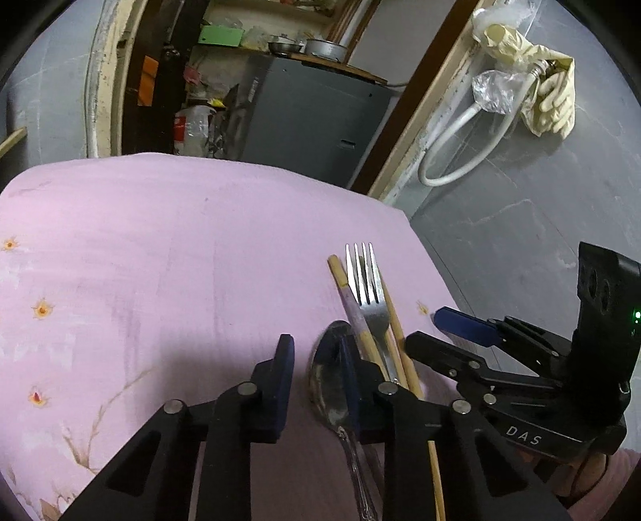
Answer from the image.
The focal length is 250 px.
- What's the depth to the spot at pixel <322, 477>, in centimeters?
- roughly 8.7 centimeters
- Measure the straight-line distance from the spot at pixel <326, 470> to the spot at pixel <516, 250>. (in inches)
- roughly 22.2 inches
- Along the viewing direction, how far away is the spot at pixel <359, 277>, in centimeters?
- roughly 16.9 centimeters
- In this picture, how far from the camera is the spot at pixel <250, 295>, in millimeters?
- roughly 134 millimeters
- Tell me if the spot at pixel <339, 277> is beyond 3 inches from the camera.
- yes
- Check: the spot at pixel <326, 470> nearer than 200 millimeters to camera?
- yes
